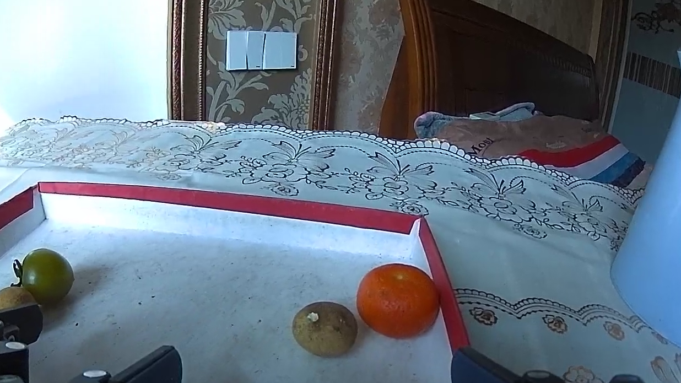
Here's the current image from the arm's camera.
1. The small potato located at (323,329) — how wide is it in reality? Reply in plain English.
My estimate is 3.1 cm.
